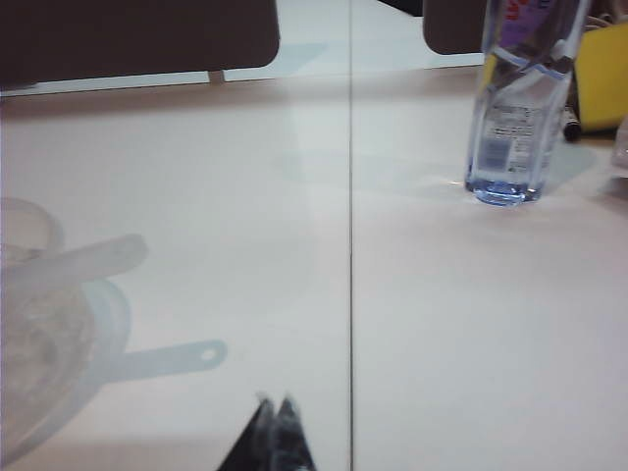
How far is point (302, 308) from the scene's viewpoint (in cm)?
28.4

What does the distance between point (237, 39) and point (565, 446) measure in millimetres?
600

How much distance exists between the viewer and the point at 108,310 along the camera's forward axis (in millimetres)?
298

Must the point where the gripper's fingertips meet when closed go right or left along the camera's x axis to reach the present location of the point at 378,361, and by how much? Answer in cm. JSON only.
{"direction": "right", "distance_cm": 4.1}

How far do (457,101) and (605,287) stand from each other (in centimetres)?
32.7

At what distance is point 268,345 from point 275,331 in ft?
0.038

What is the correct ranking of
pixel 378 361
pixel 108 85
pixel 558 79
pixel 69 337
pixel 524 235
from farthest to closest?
pixel 108 85
pixel 524 235
pixel 558 79
pixel 69 337
pixel 378 361

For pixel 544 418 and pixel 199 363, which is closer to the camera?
pixel 544 418

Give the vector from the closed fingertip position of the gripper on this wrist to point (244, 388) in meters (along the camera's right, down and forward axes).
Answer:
(-0.031, 0.045, 0.144)

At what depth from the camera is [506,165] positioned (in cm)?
34.7

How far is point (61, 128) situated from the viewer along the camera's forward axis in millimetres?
573

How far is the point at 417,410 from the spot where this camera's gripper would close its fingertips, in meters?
0.147

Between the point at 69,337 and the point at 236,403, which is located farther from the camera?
the point at 69,337

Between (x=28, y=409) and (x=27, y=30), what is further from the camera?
(x=27, y=30)

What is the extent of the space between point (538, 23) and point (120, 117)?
0.506 meters

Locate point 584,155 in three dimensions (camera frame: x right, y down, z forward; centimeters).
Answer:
(24.3, -7.2, 41.2)

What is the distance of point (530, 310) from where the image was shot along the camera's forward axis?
10.57 inches

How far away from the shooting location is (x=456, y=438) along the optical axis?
0.209 metres

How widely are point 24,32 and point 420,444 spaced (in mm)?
735

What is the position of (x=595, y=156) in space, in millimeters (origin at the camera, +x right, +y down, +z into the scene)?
(251, -71, 409)

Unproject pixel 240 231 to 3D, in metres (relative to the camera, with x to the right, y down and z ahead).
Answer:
(-0.063, -0.002, 0.359)

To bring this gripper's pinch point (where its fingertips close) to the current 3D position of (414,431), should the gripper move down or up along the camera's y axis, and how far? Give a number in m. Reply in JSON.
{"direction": "down", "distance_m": 0.057}

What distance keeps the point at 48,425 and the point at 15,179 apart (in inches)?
13.19

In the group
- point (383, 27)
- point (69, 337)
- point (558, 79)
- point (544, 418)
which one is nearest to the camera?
point (544, 418)

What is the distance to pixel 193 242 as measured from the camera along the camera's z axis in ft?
1.154

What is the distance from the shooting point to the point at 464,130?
1.565 ft

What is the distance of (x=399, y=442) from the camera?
209 millimetres
